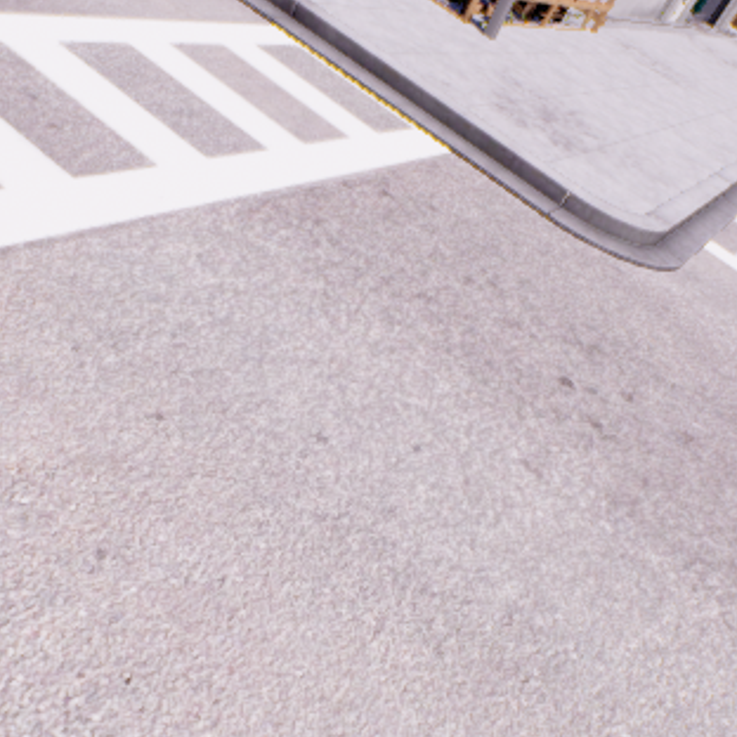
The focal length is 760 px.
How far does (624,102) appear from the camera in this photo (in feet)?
48.9

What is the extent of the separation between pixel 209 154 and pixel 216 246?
1.44 metres

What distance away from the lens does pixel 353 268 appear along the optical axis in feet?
20.5

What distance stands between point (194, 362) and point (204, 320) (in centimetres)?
45

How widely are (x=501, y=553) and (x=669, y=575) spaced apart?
1.32 meters

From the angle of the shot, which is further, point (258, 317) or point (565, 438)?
point (565, 438)

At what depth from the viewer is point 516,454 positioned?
520 cm

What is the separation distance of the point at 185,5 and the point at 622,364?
6.40 metres

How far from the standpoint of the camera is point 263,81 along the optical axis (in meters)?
8.60

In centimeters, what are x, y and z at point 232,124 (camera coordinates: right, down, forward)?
(-128, -217, 739)

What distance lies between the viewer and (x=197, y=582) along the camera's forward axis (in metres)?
3.26

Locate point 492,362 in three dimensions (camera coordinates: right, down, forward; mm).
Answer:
(940, 2, 6046)

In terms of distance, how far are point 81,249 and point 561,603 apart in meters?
3.63

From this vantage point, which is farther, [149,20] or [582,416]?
[149,20]

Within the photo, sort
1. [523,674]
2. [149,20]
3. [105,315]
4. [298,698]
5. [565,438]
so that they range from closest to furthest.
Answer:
1. [298,698]
2. [523,674]
3. [105,315]
4. [565,438]
5. [149,20]

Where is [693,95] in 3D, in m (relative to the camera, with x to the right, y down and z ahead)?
(7.24, -5.91, 19.13)

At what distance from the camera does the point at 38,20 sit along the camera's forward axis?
7294 mm

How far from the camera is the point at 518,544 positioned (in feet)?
14.6

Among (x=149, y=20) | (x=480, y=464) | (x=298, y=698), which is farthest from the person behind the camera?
(x=149, y=20)

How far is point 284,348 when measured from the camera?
498 cm

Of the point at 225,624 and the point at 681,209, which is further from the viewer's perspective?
the point at 681,209

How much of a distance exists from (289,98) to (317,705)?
6.97 m

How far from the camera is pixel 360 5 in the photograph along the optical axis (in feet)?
38.7
